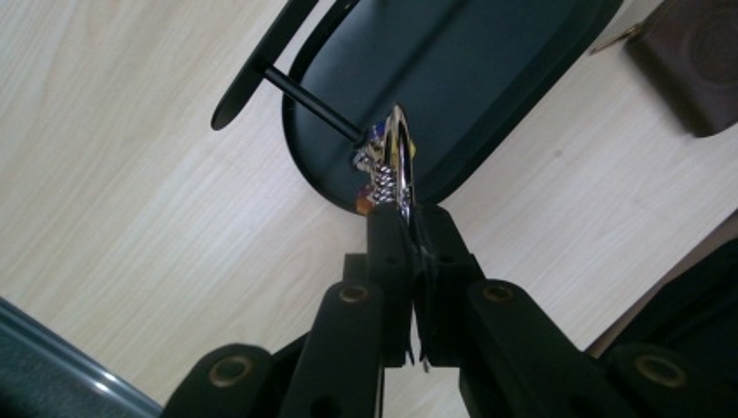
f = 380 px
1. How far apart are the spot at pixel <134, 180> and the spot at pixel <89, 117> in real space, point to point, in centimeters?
5.8 centimeters
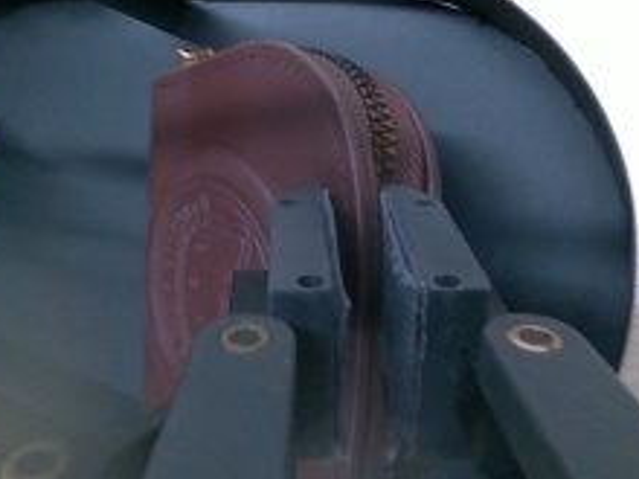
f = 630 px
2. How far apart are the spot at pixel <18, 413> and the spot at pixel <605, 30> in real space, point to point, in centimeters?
21.8 centimeters
